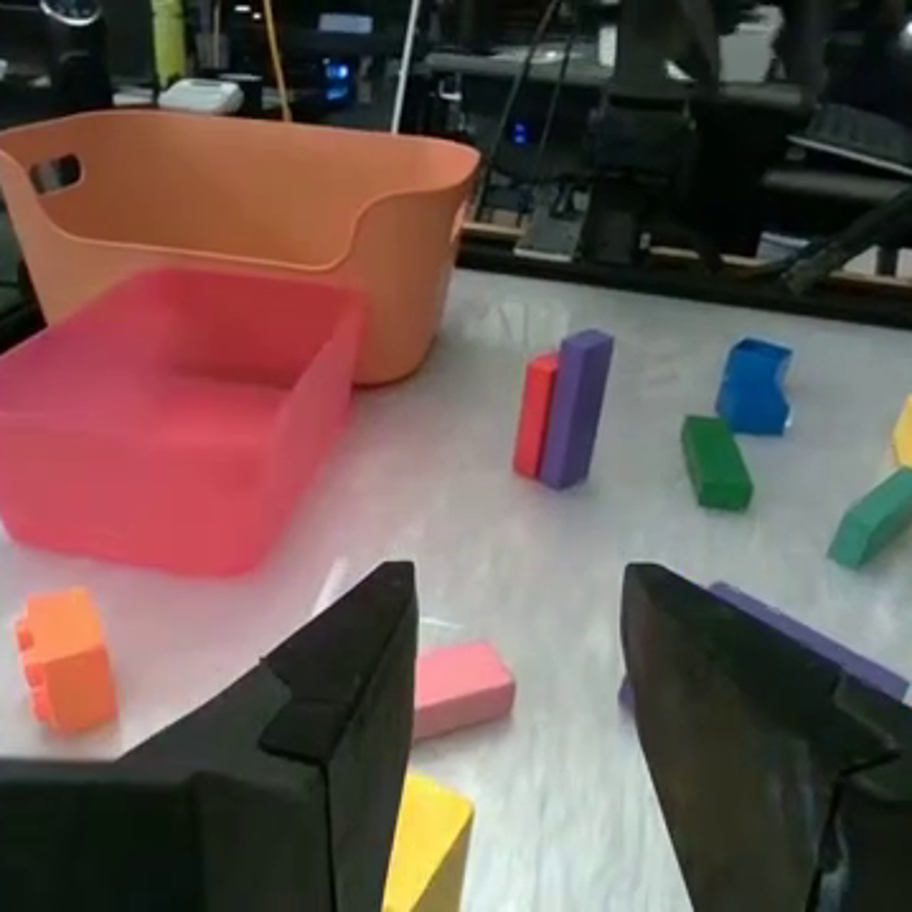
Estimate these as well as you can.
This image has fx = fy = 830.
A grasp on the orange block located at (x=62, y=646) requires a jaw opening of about 0.02 m.
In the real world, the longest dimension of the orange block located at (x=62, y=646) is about 0.04 m.
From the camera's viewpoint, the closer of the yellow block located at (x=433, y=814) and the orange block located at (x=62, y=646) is the yellow block.
